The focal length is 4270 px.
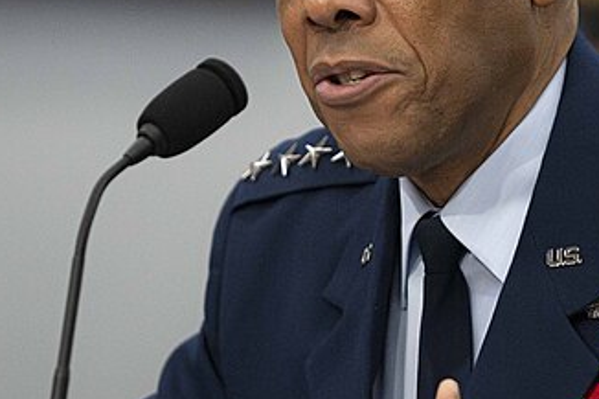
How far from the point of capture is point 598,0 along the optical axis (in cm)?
1038

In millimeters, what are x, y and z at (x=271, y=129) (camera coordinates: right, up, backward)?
(-67, 165, -10070)

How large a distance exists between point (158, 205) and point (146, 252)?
11 centimetres

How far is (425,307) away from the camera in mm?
4941

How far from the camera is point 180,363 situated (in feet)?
18.1

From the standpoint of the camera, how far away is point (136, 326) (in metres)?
9.76

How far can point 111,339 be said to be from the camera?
383 inches

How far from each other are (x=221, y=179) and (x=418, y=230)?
16.1ft

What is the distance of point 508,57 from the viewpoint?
493 cm

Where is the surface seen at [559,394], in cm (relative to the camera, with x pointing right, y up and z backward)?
(28, -21, -462)

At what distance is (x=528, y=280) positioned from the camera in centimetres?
479

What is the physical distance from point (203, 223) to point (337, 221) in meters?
4.47

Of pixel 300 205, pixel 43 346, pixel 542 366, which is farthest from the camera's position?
pixel 43 346

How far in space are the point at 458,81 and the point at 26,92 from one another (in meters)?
4.76

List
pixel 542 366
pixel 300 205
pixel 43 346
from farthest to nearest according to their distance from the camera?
pixel 43 346 > pixel 300 205 > pixel 542 366

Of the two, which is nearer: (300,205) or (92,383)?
(300,205)

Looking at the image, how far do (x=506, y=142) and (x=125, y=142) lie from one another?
4.82 meters

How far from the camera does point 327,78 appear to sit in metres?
4.89

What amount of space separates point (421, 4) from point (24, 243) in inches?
187

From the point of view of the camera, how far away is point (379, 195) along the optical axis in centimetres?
531

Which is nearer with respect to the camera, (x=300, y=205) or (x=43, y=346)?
(x=300, y=205)

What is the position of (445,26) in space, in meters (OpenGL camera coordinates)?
(0.17, 0.20, -4.83)

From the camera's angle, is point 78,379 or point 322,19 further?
point 78,379
